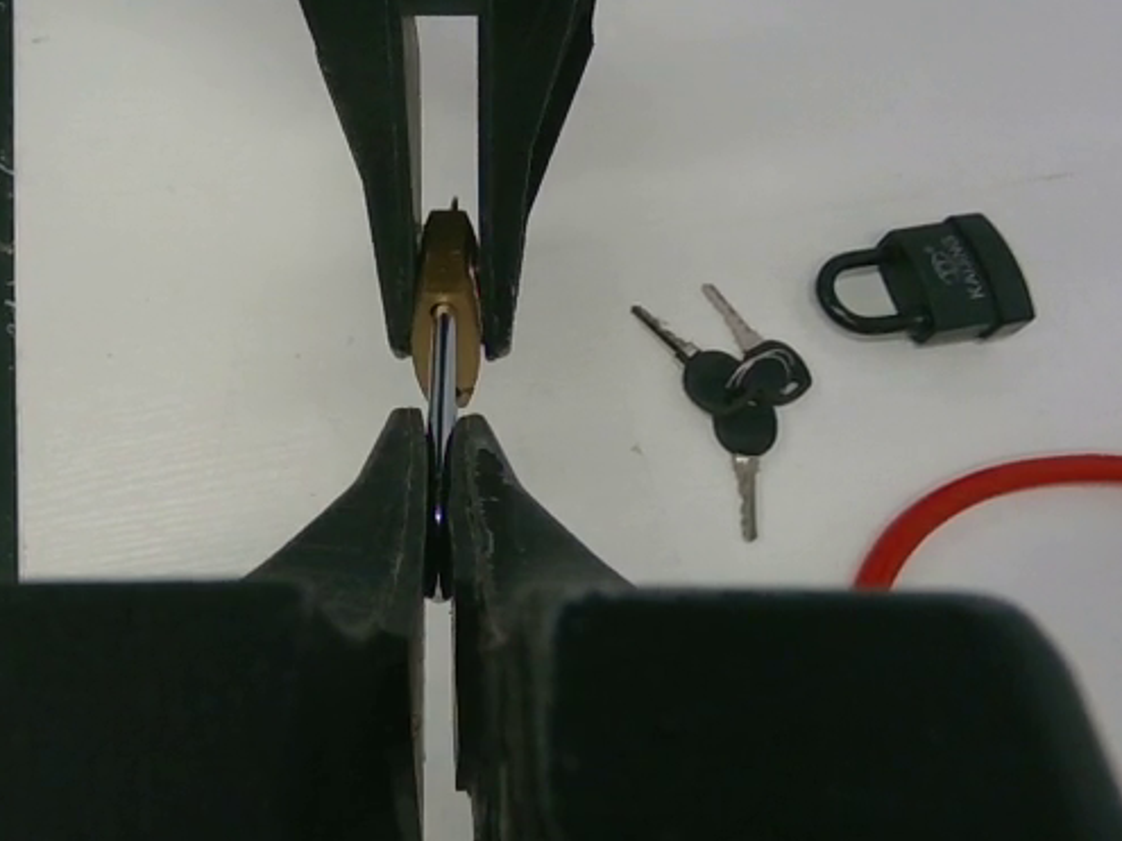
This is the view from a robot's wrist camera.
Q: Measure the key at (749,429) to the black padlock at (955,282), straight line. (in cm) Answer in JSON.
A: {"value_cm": 11.8}
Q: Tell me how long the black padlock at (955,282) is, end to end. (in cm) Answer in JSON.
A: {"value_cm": 8.7}
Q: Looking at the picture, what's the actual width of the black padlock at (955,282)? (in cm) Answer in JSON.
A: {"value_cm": 5.2}
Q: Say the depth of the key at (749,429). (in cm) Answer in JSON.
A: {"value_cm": 36.2}
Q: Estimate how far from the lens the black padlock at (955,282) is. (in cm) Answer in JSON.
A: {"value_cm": 38.4}
